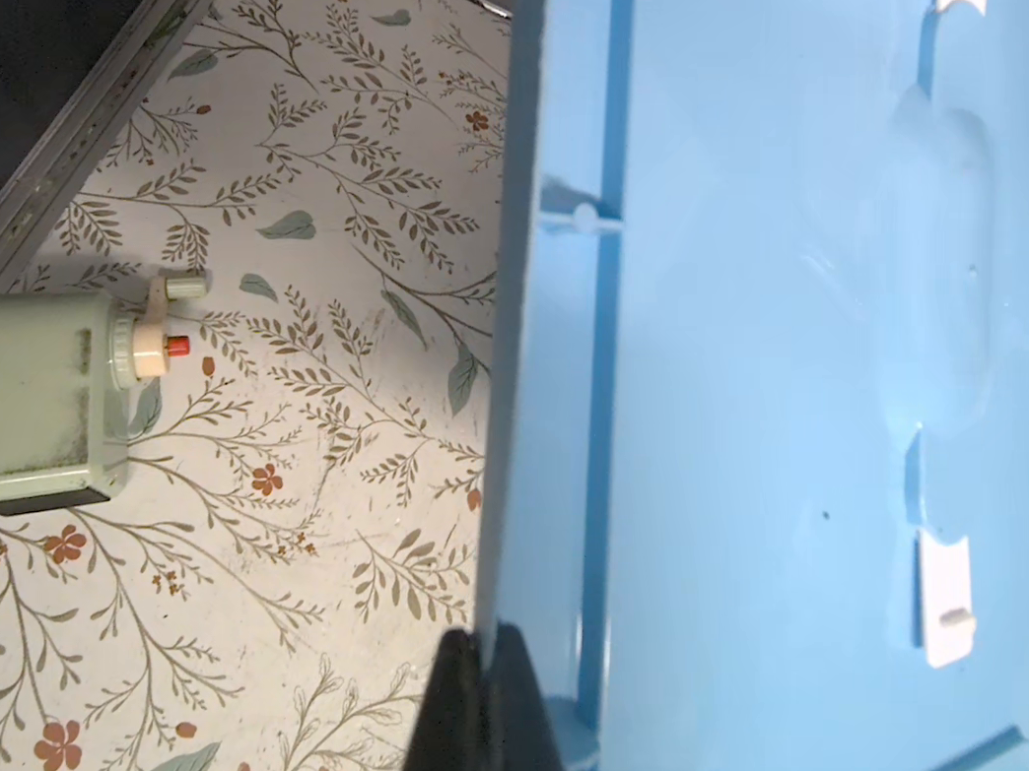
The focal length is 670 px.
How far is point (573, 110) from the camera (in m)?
0.101
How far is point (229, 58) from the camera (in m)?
0.416
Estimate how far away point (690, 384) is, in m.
0.114
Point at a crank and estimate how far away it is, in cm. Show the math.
Location: (31, 401)
Endpoints: (59, 292), (85, 503)
Size in pixels = √((85 − 59)² + (503 − 292)²) = 213 px
True size ≈ 8.5 cm
Distance = focal length × true size ÷ size in pixels = 670 × 8.5 ÷ 213 = 26.7 cm
